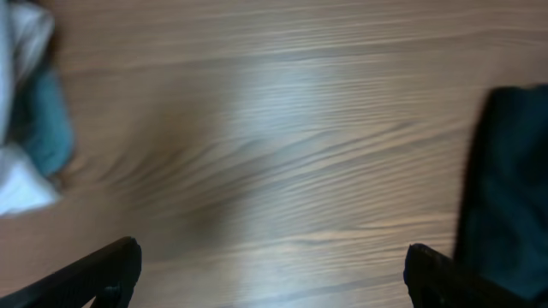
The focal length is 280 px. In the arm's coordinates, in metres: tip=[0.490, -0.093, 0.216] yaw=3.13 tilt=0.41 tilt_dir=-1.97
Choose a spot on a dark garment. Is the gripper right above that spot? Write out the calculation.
Dark garment: pixel (501, 249)
Where the gripper would land: (242, 169)
Offset right in the image ≈ 0.310 m
Offset up in the image ≈ -0.096 m
Image right, in the arm's axes = (cos(yaw), sin(yaw)) = (cos(3.13), sin(3.13)) = (-1.000, 0.012)
Image up, in the arm's axes = (-sin(yaw), cos(yaw)) = (-0.012, -1.000)
Move = offset right × image right + offset up × image up = 0.310 × (-1.000, 0.012) + (-0.096) × (-0.012, -1.000) = (-0.309, 0.100) m
Target = tip + move = (0.490, -0.093) + (-0.309, 0.100) = (0.181, 0.007) m
Distance to move = √((-0.309)² + 0.100²) = 0.325 m
Lined up (within 0.02 m)? 0.325 ≥ 0.02, so no
